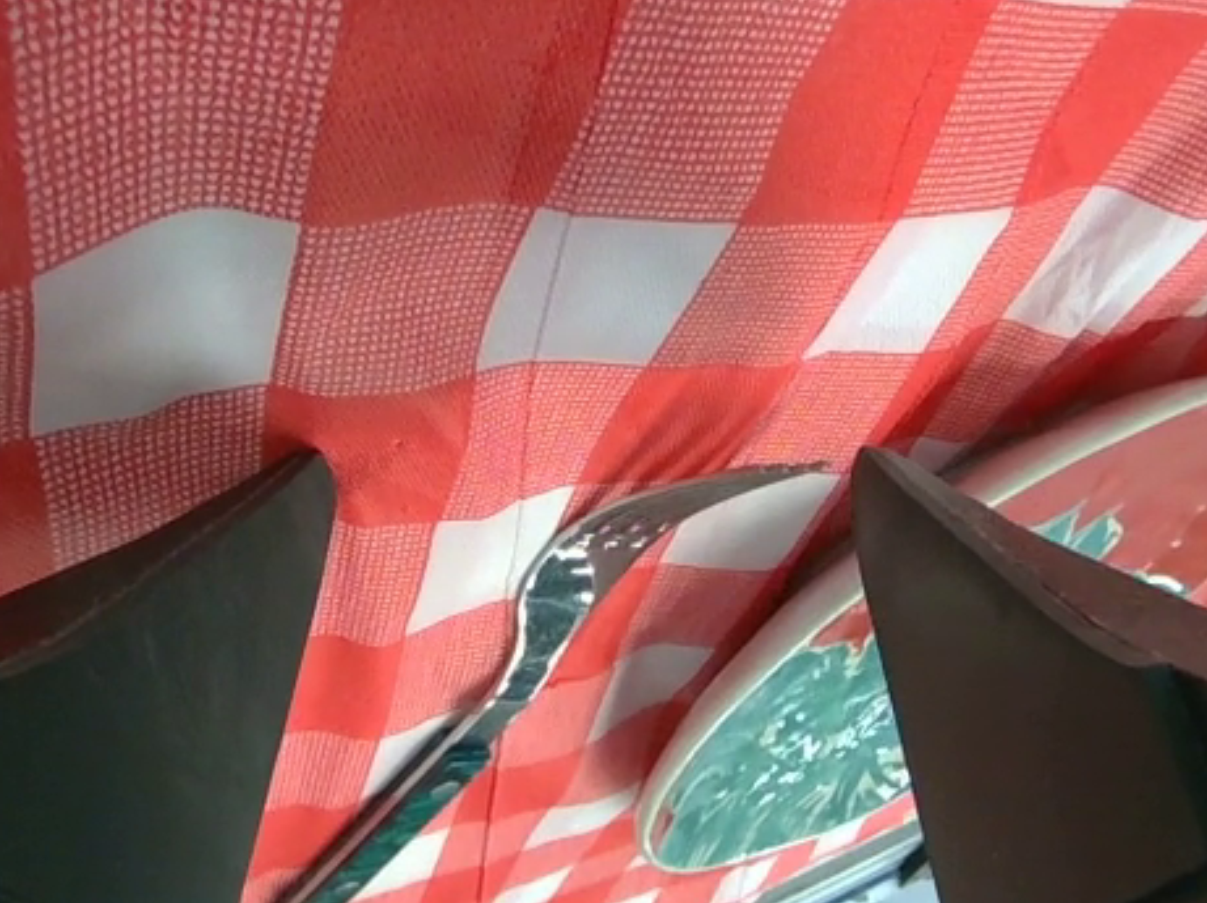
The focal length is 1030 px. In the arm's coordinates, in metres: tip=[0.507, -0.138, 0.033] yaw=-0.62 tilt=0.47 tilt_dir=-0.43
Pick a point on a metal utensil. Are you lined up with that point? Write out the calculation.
Metal utensil: pixel (593, 553)
Where the gripper would land: (521, 437)
Gap right in the image: about 0.013 m
Gap up in the image: about -0.037 m
Image right, in the arm's axes = (cos(yaw), sin(yaw)) = (cos(-0.62), sin(-0.62)) = (0.814, -0.581)
Image up, in the arm's axes = (-sin(yaw), cos(yaw)) = (0.581, 0.814)
Move = gap right * image right + gap up * image up = 0.013 * (0.814, -0.581) + (-0.037) * (0.581, 0.814) = (-0.011, -0.038) m
Target = tip + move = (0.507, -0.138) + (-0.011, -0.038) = (0.496, -0.176) m
Distance to move = sqrt((-0.011)^2 + (-0.038)^2) = 0.040 m
Lined up (within 0.02 m)? 0.040 >= 0.02, so no
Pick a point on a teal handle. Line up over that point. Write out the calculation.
Teal handle: pixel (464, 762)
Where the gripper would land: (521, 437)
Gap right in the image: about -0.016 m
Gap up in the image: about -0.096 m
Image right, in the arm's axes = (cos(yaw), sin(yaw)) = (cos(-0.62), sin(-0.62)) = (0.814, -0.581)
Image up, in the arm's axes = (-sin(yaw), cos(yaw)) = (0.581, 0.814)
Move = gap right * image right + gap up * image up = -0.016 * (0.814, -0.581) + (-0.096) * (0.581, 0.814) = (-0.069, -0.069) m
Target = tip + move = (0.507, -0.138) + (-0.069, -0.069) = (0.438, -0.207) m
Distance to move = sqrt((-0.069)^2 + (-0.069)^2) = 0.098 m
Lined up to begin with (within 0.02 m)? 0.098 >= 0.02, so no
